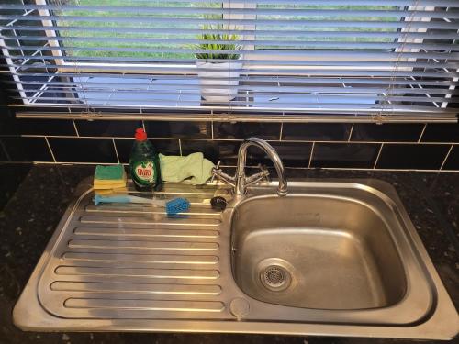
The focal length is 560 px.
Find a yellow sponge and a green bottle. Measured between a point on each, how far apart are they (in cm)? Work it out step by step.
Yellow sponge: at (109, 177), depth ≈ 150.6 cm
Green bottle: at (145, 164), depth ≈ 147.9 cm
Gap across the image ≈ 10.7 cm
Depth gap = 150.6 - 147.9 = 2.7 cm
Distance = sqrt(gap across the image^2 + depth gap^2) = sqrt(10.7^2 + 2.7^2) = 11.0 cm
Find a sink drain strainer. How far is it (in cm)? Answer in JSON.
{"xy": [274, 276], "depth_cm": 151.8}
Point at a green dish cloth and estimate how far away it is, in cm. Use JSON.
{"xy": [185, 169], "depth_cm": 154.3}
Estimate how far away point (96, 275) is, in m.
1.331
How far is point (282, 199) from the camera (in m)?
1.557
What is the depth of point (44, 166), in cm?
161.8
